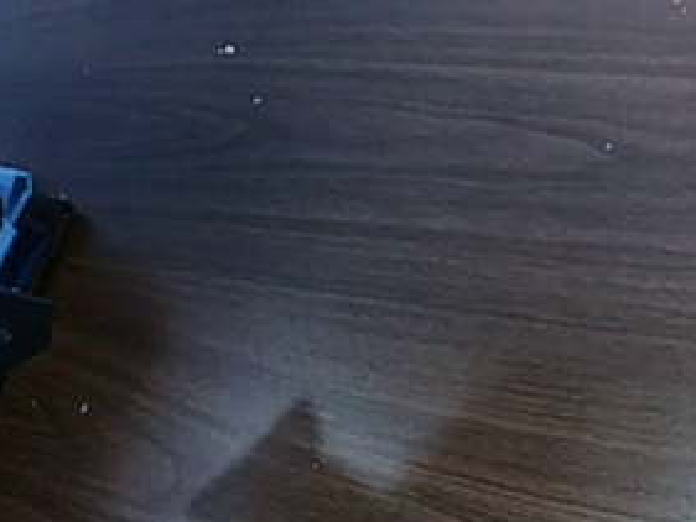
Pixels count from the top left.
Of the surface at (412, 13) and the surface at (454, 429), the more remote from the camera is the surface at (412, 13).
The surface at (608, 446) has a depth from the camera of 312 mm.
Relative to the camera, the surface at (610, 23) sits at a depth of 401 mm.
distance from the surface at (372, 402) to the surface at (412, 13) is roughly 226 mm
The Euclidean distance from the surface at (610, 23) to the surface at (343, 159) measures 156 mm.
